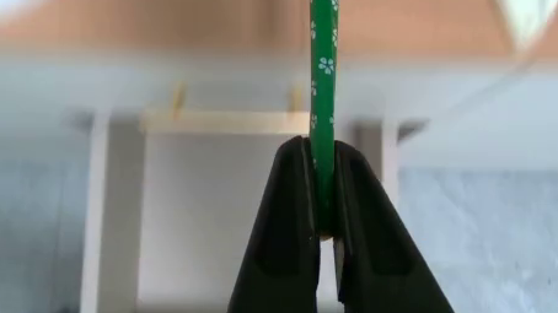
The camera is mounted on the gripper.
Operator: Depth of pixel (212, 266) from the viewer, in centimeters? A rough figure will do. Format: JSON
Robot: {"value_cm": 60}
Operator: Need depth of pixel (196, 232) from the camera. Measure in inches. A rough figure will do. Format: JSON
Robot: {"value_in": 24}
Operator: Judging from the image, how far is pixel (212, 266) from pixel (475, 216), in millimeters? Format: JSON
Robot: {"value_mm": 715}
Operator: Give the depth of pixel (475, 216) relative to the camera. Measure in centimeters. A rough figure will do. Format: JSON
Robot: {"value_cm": 100}
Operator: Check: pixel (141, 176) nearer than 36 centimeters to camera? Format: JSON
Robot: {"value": false}
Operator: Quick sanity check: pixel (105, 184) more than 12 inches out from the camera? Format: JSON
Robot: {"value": true}
